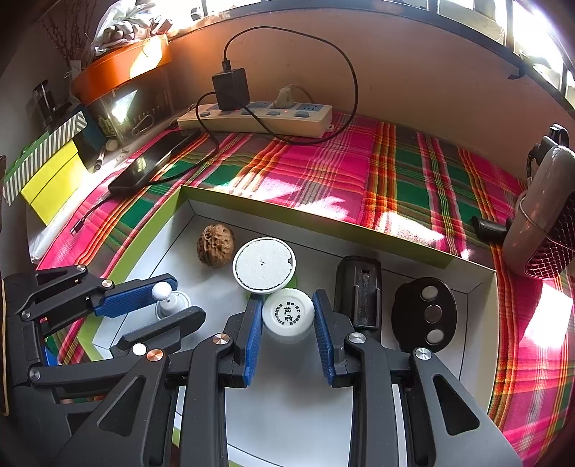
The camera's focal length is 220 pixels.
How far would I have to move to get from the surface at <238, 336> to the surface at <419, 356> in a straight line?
7.0 cm

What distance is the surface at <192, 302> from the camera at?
13.7 cm

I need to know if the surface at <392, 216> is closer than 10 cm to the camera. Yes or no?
no

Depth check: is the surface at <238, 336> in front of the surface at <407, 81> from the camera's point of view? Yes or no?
yes

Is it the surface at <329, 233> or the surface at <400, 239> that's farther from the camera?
the surface at <329, 233>

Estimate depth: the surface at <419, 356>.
6.2 cm

